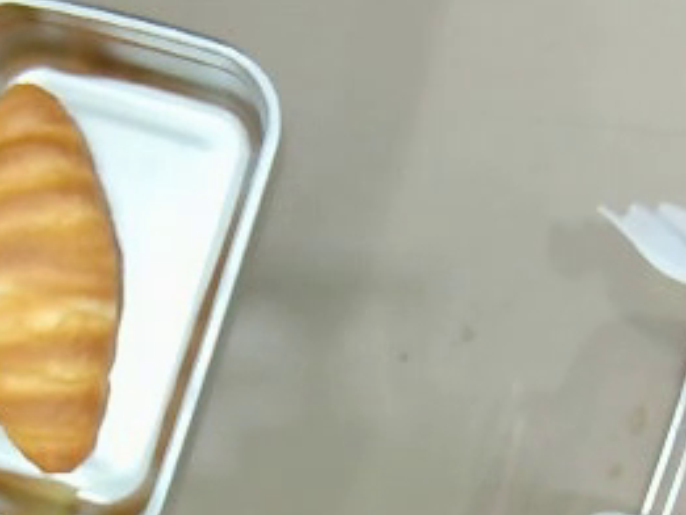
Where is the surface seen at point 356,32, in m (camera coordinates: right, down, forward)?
(0.007, -0.090, 0.379)

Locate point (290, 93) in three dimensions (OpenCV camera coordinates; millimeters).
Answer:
(-20, -65, 375)

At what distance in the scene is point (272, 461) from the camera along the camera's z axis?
36.3 cm

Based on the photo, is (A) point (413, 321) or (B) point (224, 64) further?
(A) point (413, 321)

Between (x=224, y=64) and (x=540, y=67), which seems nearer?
(x=224, y=64)

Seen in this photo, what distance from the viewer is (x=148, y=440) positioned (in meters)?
0.360

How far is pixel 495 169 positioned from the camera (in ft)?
1.242

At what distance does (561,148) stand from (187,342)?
168 millimetres

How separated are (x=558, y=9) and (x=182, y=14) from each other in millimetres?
153

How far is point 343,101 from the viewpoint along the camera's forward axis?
1.236 ft

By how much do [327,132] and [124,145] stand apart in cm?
7.9

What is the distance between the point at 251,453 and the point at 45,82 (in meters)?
0.168

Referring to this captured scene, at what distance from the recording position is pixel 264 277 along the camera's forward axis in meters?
0.369

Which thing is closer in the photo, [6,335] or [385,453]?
[6,335]

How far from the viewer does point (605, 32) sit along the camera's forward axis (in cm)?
38.6

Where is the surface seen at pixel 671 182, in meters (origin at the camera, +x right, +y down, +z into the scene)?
(0.136, -0.034, 0.383)

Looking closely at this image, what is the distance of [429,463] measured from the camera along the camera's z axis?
1.205 ft

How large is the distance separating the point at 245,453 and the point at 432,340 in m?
0.085

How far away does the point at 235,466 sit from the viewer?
0.363 meters

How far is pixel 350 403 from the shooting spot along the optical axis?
367 millimetres
